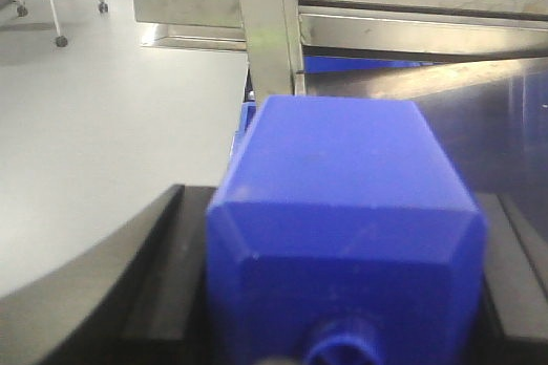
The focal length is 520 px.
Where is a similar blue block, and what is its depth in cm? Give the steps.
Location: (346, 226)
Edge pixels: (208, 241), (484, 243)
Size in pixels = √((484 - 208)² + (243 - 241)²) = 276 px
Physical size ≈ 4.1 cm
Depth = focal length × physical size / size in pixels = 520 × 4.1 / 276 = 7.7 cm
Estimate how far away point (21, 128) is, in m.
1.72
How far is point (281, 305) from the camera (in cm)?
7.4
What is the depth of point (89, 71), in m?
2.04
